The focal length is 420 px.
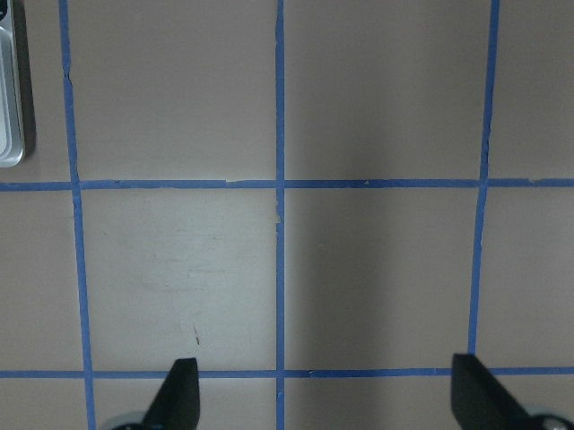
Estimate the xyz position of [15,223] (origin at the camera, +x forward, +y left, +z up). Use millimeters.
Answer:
(493, 325, -8)

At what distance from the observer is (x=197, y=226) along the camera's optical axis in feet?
1.629

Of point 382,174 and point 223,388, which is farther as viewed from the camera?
point 223,388

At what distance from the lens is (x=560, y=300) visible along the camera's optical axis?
513 millimetres

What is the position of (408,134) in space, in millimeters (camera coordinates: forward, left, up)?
(483, -138, 95)

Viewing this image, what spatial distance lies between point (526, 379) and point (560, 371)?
0.150 feet

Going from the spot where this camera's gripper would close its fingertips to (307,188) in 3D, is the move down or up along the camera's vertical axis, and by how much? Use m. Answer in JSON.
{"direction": "up", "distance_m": 0.091}

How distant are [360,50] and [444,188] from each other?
188mm

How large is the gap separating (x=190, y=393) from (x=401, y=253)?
1.327 ft

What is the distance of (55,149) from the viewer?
1.581 feet

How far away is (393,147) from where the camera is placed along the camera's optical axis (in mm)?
485

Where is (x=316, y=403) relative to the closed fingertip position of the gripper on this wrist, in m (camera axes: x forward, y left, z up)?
(0.368, -0.021, -0.180)

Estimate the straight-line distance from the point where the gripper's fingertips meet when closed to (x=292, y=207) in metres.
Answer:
0.341

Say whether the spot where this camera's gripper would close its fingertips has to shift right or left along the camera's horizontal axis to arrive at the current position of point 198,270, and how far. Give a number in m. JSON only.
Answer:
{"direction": "left", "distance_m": 0.122}

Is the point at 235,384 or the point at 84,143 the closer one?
the point at 84,143

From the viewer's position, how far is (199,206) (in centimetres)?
49.3

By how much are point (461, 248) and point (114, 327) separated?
435 mm

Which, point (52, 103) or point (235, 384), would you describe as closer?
point (52, 103)

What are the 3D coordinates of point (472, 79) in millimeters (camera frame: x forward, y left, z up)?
(476, -209, 158)

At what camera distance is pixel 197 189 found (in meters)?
0.491

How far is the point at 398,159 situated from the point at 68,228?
399 millimetres

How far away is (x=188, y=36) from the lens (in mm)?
467

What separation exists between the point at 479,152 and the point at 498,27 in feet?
0.463

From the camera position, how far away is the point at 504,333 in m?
0.518

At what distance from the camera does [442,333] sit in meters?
0.517
